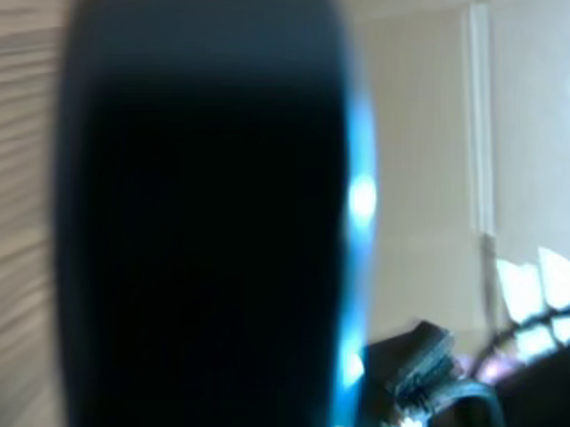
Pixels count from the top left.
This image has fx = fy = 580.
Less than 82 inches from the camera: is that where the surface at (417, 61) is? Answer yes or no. Yes
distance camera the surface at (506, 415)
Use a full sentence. The surface at (506, 415) sits 9.4 inches from the camera.
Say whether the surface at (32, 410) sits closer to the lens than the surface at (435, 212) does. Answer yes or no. Yes
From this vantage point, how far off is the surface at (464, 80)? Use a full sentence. The image puts the surface at (464, 80) at a depth of 39.1 inches.
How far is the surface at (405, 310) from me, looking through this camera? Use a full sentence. The distance between the camera and the surface at (405, 310) comes out to 42.1 inches.
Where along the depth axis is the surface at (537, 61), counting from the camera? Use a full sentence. The image puts the surface at (537, 61) at a depth of 38.9 inches.
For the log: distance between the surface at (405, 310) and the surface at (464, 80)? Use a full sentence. The distance separating the surface at (405, 310) and the surface at (464, 80) is roughly 15.7 inches.
